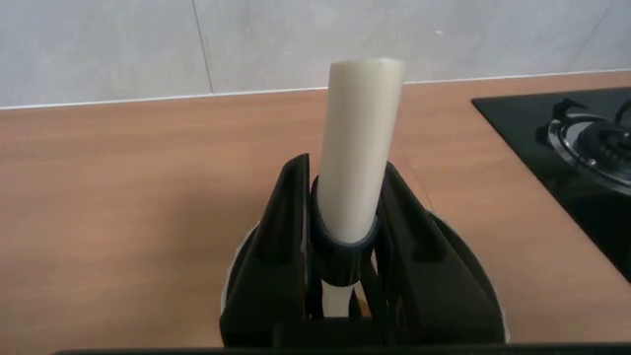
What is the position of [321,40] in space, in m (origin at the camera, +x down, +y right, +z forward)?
(-0.243, 0.013, 0.554)

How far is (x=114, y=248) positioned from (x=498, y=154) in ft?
1.797

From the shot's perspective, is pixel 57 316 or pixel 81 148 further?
pixel 81 148

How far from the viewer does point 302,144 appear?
50.4 centimetres

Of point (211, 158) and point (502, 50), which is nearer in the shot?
point (211, 158)

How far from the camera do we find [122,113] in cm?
52.5

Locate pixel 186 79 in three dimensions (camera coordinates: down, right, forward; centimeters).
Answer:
(-17.8, -22.3, 55.8)

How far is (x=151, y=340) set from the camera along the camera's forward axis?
12.03 inches

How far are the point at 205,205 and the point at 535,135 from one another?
508mm

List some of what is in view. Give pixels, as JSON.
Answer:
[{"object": "burner", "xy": [592, 124]}, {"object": "holder", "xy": [237, 281]}]

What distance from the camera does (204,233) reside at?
39.1 cm

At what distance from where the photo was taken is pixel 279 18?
506 millimetres

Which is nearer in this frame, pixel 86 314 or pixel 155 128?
pixel 86 314

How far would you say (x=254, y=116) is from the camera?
54.7cm

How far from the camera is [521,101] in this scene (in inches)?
23.28

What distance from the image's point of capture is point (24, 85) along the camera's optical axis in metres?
0.510

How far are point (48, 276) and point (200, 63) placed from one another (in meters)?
0.374

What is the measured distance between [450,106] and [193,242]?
0.506 meters
